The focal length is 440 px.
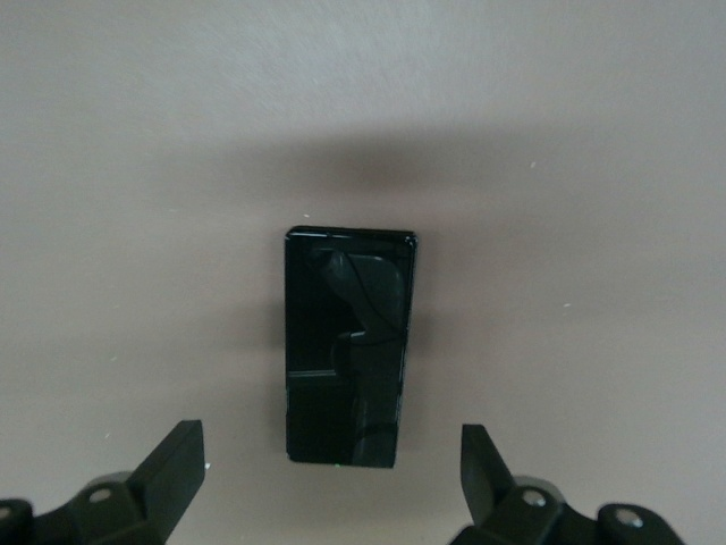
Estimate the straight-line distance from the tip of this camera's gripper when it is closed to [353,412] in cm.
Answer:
10.9

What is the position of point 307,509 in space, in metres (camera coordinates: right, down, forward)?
(-0.042, 0.171, 0.317)

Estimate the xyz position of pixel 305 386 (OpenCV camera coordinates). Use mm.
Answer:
(-36, 67, 264)

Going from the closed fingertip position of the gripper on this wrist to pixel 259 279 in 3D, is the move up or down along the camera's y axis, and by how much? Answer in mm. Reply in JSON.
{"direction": "up", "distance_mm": 57}

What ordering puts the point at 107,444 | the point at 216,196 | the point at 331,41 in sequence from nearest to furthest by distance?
1. the point at 331,41
2. the point at 216,196
3. the point at 107,444

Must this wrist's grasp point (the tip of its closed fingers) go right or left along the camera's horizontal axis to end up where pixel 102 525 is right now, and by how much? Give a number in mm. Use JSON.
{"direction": "left", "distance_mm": 47}

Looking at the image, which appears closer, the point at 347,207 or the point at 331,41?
the point at 331,41

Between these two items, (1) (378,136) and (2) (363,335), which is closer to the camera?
(1) (378,136)

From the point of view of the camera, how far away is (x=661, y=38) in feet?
0.687

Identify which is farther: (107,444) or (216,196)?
(107,444)

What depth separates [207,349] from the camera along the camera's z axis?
0.269 meters

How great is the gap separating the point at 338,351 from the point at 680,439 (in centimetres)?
24.2

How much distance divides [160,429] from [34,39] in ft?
0.762

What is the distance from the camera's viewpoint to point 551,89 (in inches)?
8.56

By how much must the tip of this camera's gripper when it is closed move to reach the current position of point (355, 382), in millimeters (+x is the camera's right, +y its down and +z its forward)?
(5, 4, 98)

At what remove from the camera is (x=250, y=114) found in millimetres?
221

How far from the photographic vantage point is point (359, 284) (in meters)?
0.240

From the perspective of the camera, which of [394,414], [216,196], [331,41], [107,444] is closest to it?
[331,41]

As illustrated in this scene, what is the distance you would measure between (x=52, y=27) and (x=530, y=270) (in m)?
0.273

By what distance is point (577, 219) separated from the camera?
24.1 centimetres

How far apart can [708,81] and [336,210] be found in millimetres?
197

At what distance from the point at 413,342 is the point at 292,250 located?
0.094m

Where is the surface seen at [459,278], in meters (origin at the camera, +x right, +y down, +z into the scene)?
(0.054, 0.003, 0.253)

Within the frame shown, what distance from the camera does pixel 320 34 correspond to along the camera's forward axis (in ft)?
0.684

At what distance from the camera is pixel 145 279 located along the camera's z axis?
253mm

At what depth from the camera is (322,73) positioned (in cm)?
21.4

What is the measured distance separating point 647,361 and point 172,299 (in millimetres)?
293
